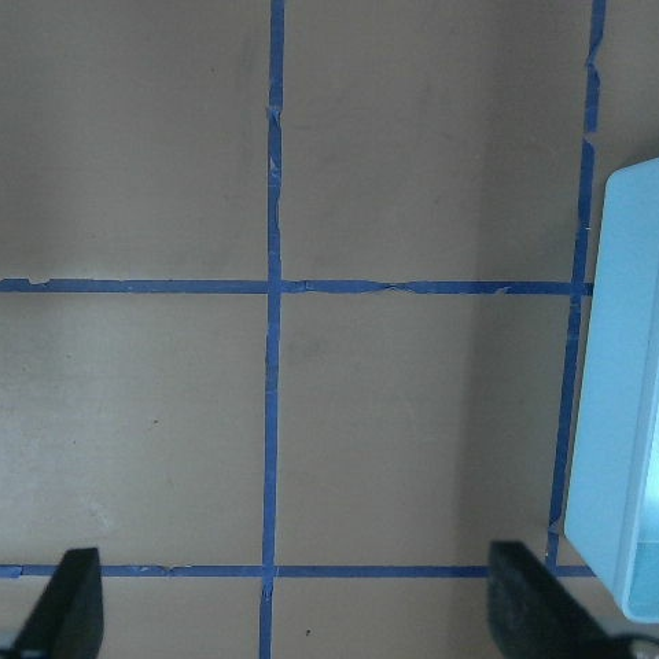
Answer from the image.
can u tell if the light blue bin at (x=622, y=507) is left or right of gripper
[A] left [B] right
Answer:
B
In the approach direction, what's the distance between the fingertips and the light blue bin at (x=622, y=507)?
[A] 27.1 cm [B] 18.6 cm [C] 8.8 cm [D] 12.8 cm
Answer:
A
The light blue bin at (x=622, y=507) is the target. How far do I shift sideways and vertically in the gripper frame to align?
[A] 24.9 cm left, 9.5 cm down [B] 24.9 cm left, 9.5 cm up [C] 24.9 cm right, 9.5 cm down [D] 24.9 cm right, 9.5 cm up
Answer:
C
